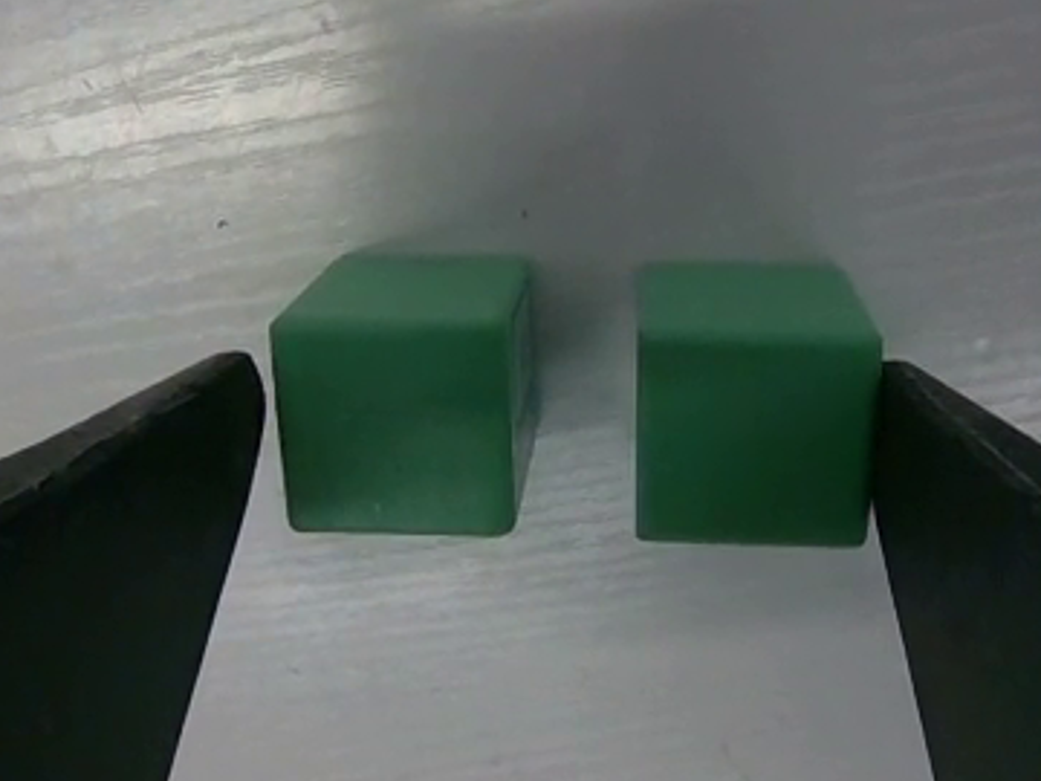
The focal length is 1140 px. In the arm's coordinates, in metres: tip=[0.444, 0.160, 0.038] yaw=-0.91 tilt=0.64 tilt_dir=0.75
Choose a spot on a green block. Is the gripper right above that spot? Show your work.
Green block: pixel (759, 351)
Going straight down, the gripper lands at: (572, 340)
Gap right in the image ≈ 0.026 m
Gap up in the image ≈ 0.008 m
Image right, in the arm's axes = (cos(yaw), sin(yaw)) = (cos(-0.91), sin(-0.91)) = (0.614, -0.790)
Image up, in the arm's axes = (-sin(yaw), cos(yaw)) = (0.790, 0.614)
Move = gap right × image right + gap up × image up = 0.026 × (0.614, -0.790) + 0.008 × (0.790, 0.614) = (0.022, -0.016) m
New position = tip + move = (0.444, 0.160) + (0.022, -0.016) = (0.466, 0.144) m
Distance to move = √(0.022² + (-0.016)²) = 0.027 m
Lined up (within 0.02 m)? 0.027 ≥ 0.02, so no
